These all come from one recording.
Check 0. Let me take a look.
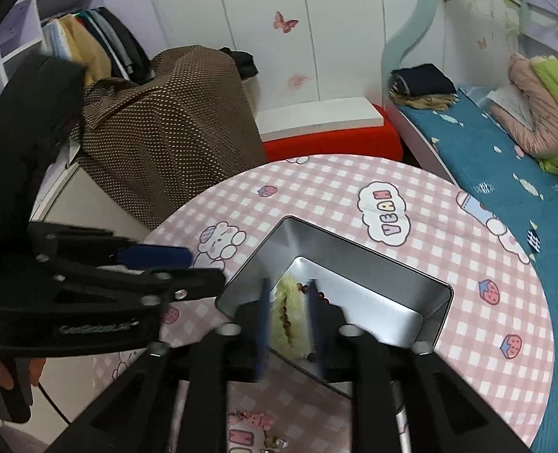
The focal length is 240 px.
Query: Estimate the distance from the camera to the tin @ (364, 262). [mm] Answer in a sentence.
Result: The camera is 171 millimetres from the tin @ (364, 262).
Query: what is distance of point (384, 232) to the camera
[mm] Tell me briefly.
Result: Estimated at 238 millimetres.
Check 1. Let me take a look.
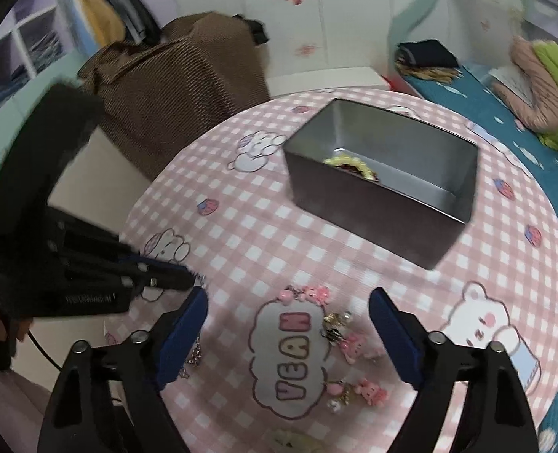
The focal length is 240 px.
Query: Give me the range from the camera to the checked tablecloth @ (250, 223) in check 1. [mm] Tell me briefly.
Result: Close to 223 millimetres.
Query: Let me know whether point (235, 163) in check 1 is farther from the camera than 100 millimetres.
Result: Yes.
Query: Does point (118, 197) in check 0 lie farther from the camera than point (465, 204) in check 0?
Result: Yes.
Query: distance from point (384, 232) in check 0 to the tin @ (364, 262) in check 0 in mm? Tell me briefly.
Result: Around 85 millimetres, point to point.
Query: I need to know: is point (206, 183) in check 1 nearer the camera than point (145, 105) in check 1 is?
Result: Yes.
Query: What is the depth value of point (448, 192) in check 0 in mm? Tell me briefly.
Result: About 245 millimetres from the camera.
